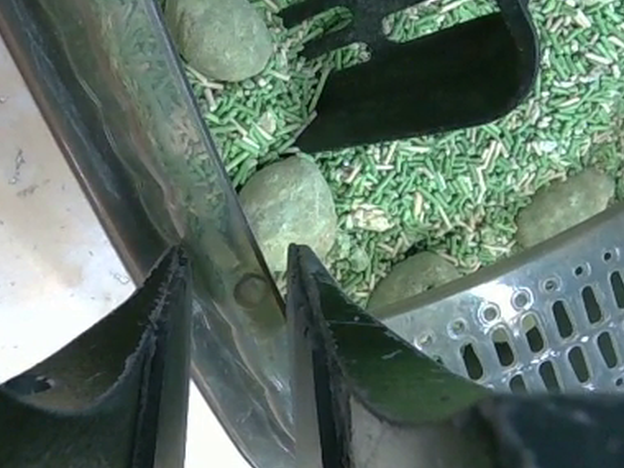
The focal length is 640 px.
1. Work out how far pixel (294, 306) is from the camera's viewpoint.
12.4 cm.
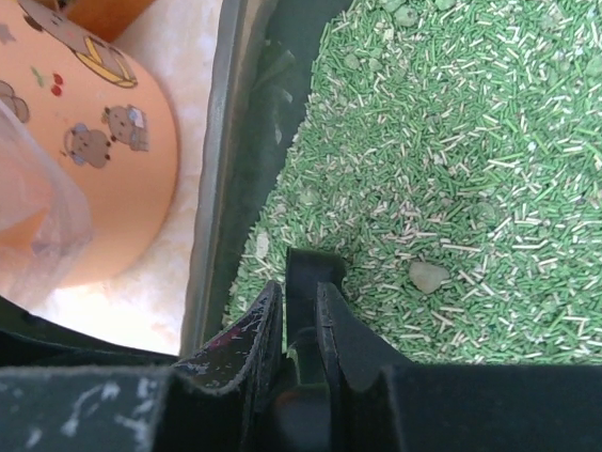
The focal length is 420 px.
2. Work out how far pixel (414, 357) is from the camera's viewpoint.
20.2 cm.
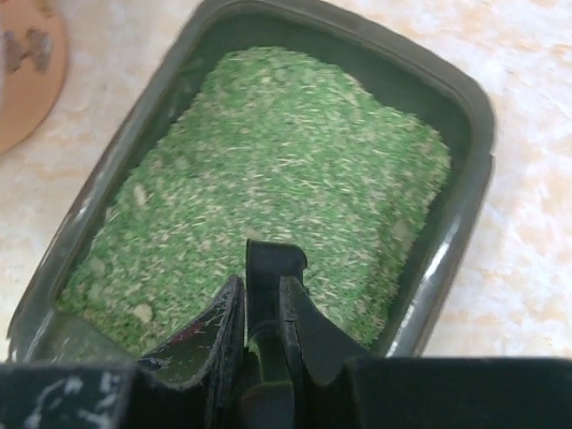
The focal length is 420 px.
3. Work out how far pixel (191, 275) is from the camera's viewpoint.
31.8 cm.
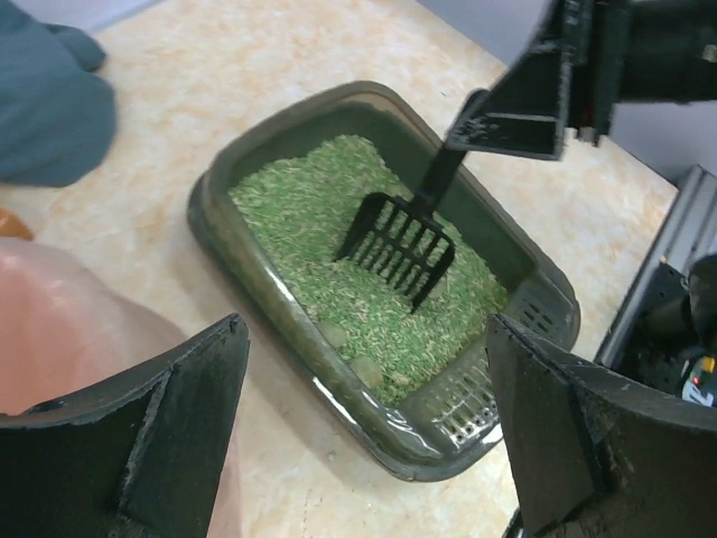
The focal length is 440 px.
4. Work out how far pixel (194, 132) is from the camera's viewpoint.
50.0 cm.
